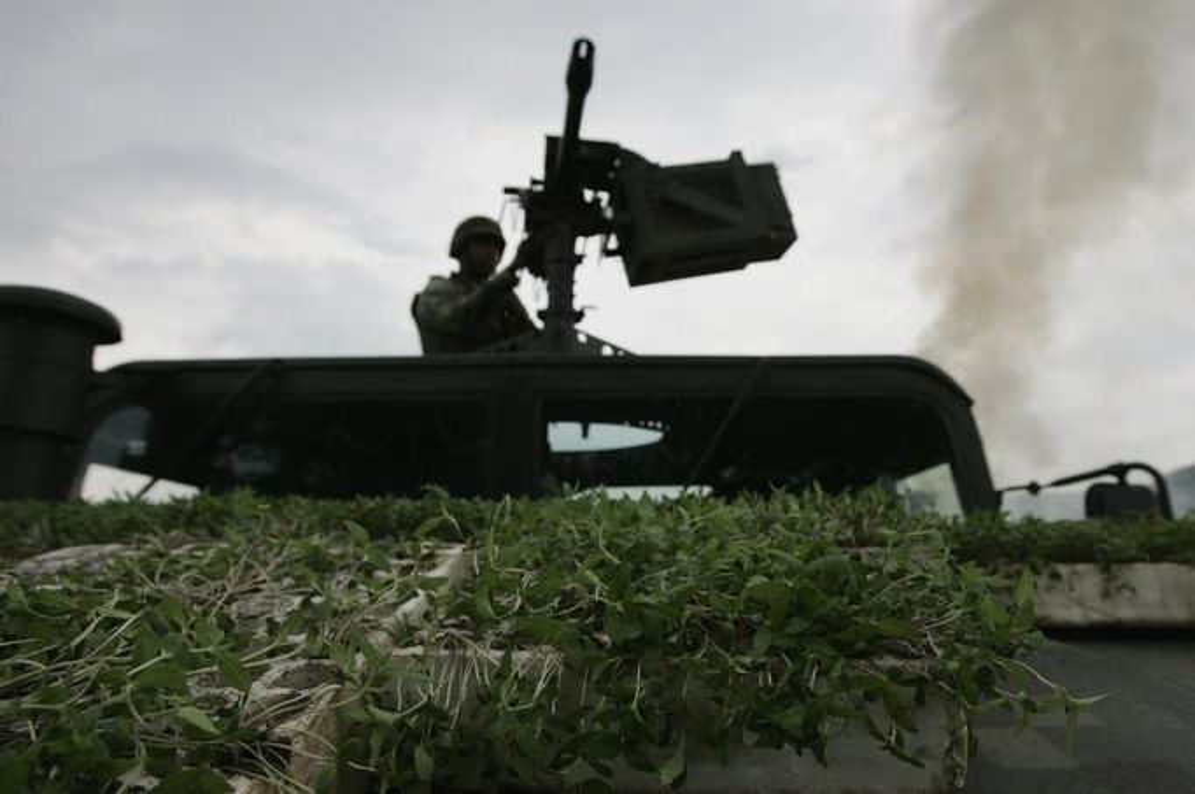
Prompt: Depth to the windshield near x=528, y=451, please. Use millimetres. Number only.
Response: 1721

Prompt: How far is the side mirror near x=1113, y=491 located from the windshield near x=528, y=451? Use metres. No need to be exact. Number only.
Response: 0.99

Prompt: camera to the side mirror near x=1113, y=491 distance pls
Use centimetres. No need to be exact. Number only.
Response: 165

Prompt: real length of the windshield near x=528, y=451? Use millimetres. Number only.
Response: 1529

